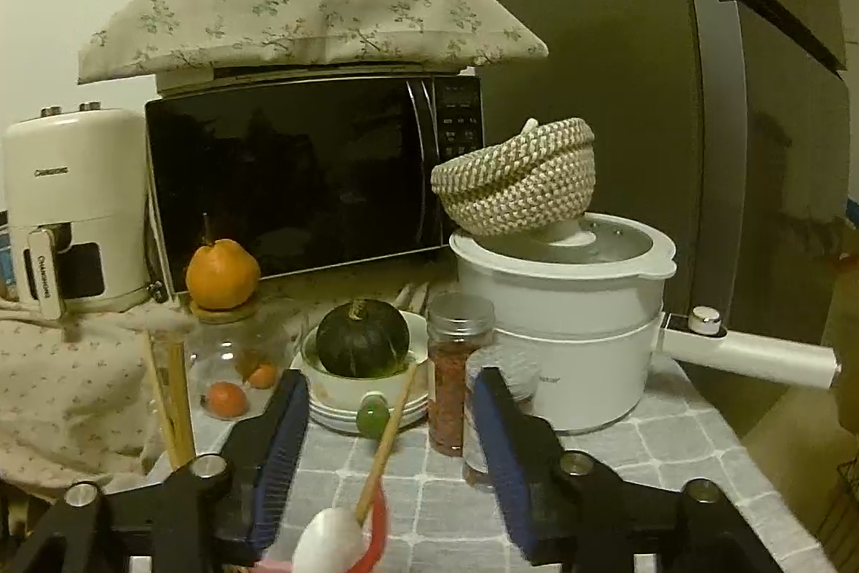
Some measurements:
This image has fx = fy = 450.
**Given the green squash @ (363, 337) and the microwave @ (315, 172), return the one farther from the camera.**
The microwave

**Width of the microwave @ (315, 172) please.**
9.4 in

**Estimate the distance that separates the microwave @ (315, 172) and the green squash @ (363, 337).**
8.6 in

